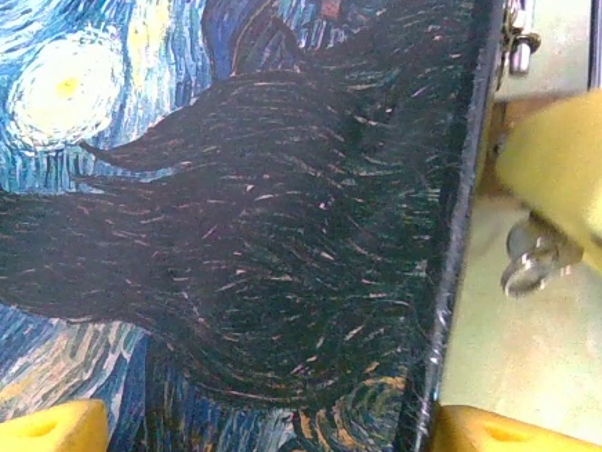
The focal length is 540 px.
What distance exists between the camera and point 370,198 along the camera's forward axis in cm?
10.4

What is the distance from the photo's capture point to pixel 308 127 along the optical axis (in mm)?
111

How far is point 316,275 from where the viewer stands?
4.03 inches

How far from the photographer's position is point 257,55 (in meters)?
0.118

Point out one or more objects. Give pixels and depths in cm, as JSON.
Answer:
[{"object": "painted box", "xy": [169, 174], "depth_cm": 11.5}]

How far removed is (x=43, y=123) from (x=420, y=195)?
0.089m

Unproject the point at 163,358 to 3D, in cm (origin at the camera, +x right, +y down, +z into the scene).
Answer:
(-2.7, 2.6, 10.4)

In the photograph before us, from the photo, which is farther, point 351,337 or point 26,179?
point 26,179

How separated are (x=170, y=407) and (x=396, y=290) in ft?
0.155

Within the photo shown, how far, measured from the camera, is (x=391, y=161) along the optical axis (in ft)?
0.342

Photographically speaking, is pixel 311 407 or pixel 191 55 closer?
pixel 311 407

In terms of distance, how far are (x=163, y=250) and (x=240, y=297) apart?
0.065ft

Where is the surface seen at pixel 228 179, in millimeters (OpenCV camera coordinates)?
(-15, -10, 112)

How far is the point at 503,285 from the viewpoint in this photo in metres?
0.162

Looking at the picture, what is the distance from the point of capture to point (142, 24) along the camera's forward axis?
0.127 meters

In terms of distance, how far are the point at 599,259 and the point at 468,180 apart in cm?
3.0

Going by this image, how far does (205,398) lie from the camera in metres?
0.100
